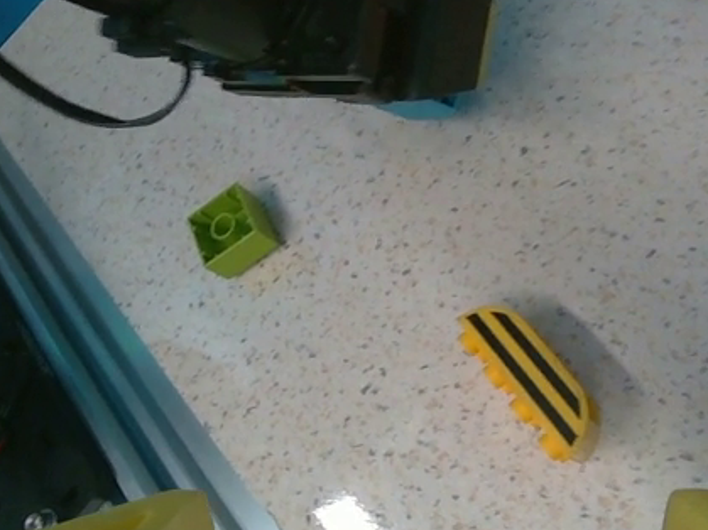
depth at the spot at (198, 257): 35.1cm
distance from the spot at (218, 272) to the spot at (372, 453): 11.4cm
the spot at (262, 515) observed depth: 28.5cm
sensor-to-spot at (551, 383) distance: 21.7cm
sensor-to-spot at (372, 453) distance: 27.2cm
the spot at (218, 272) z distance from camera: 32.2cm
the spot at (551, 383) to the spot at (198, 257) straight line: 20.3cm
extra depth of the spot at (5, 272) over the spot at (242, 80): 17.8cm
